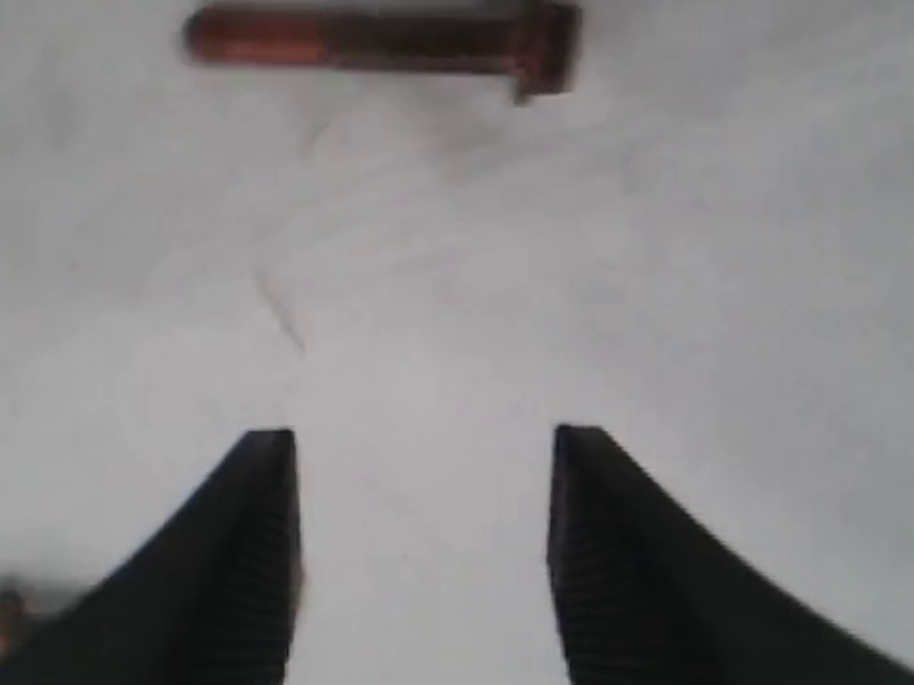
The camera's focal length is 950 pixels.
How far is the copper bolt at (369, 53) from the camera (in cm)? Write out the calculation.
True size ≈ 7.6 cm
Endpoints: (199, 61), (576, 45)
Size in the image = sqrt((576 - 199)^2 + (61 - 45)^2) = 377 px
Distance from the camera = focal length * true size / size in the image = 950 * 7.6 / 377 = 19.2 cm
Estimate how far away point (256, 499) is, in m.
0.096
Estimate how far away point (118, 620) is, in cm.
7.5
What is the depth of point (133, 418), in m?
0.241
